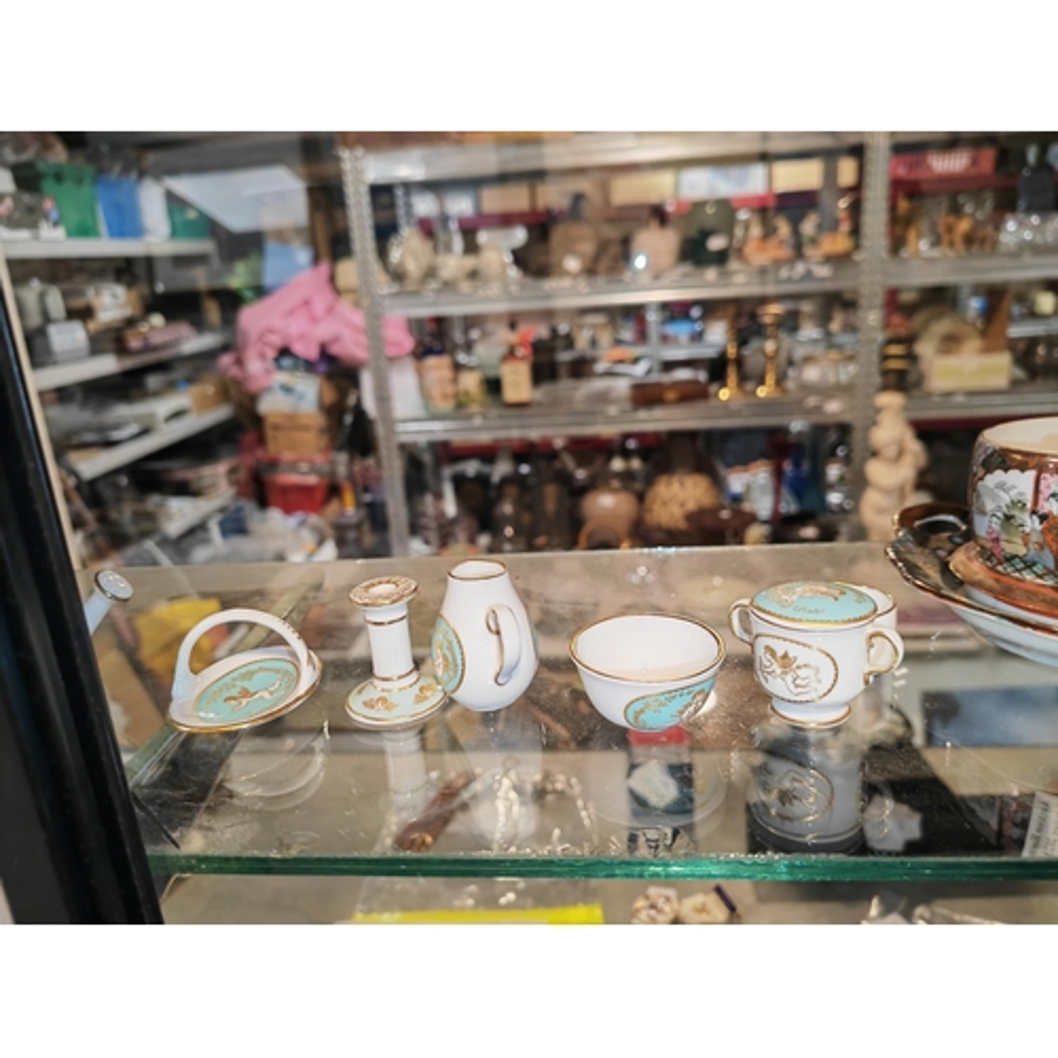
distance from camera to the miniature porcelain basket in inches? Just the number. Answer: 21.1
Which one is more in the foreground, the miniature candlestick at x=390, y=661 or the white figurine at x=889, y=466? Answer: miniature candlestick
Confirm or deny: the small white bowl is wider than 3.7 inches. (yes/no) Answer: no
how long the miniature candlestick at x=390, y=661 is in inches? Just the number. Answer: 2.2
